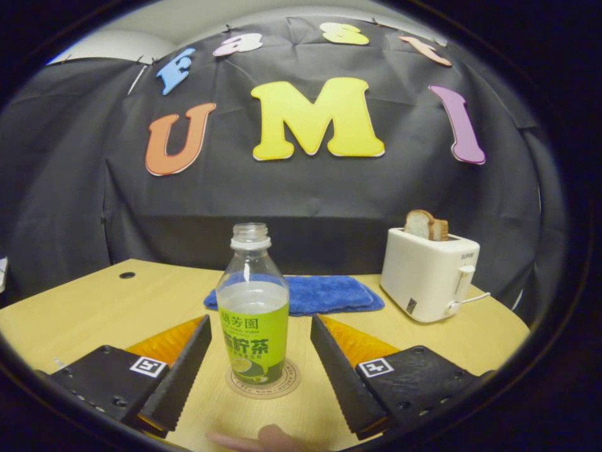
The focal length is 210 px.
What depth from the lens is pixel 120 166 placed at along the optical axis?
0.592m

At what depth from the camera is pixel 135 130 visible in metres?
0.601

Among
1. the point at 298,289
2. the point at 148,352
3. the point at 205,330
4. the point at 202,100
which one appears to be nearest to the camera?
the point at 148,352

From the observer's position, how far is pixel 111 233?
24.27 inches

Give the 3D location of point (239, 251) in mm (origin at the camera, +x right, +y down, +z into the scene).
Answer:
(-47, 22, 149)

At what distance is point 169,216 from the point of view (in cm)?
59.4

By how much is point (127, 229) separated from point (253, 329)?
85.5 centimetres

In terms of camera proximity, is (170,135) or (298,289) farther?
(170,135)

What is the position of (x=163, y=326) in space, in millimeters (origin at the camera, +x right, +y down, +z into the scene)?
(-232, 203, 253)

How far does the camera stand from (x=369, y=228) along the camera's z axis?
1.640 feet

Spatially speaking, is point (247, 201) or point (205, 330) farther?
point (247, 201)

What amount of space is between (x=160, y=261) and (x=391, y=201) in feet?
2.661

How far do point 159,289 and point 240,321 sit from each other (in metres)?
0.408

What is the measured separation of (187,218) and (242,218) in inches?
8.01

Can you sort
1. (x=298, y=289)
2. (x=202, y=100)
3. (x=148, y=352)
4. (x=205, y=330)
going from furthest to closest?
(x=202, y=100) → (x=298, y=289) → (x=205, y=330) → (x=148, y=352)

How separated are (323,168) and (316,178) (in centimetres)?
3.6

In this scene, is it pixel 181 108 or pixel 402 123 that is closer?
pixel 402 123

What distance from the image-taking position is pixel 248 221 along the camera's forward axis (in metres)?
0.550

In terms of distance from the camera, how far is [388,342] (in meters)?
0.252

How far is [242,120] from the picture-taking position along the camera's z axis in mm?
543

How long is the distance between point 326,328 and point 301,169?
0.469 meters

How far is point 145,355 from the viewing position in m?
0.062

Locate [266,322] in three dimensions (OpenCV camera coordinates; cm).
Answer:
(-2.4, 8.4, 13.7)
